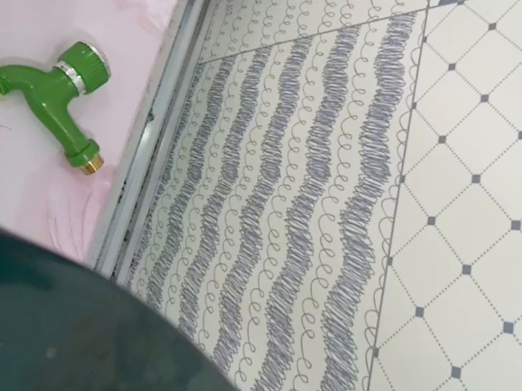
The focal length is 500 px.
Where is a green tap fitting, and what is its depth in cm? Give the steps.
Position in the image: (49, 96)
Opposite edges: (41, 122), (104, 59)
Apparent size = √((104 - 41)² + (122 - 59)²) = 89 px
Physical size ≈ 7.0 cm
Depth = focal length × physical size / apparent size = 500 × 7.0 / 89 = 39.3 cm
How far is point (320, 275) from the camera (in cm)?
38.7
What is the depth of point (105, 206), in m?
0.467
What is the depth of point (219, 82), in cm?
57.4
